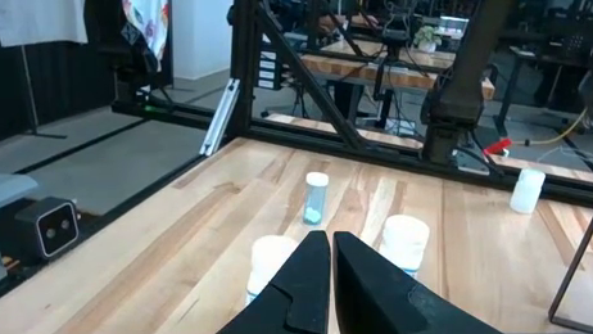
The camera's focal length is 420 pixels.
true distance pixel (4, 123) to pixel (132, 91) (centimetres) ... 265
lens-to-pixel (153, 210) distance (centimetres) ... 52
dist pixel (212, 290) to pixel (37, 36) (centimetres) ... 335
